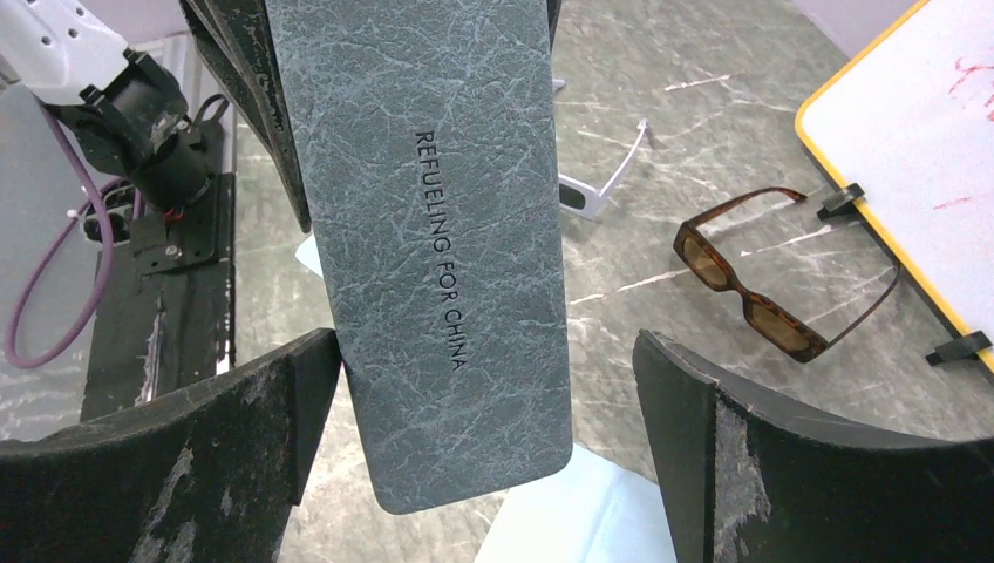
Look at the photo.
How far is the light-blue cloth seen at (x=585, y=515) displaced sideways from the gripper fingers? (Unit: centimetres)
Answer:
6.1 centimetres to the right
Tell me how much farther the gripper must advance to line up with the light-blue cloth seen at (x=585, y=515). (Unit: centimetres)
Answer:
2.1 centimetres
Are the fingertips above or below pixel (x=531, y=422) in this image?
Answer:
above
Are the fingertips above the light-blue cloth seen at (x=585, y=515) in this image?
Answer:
yes
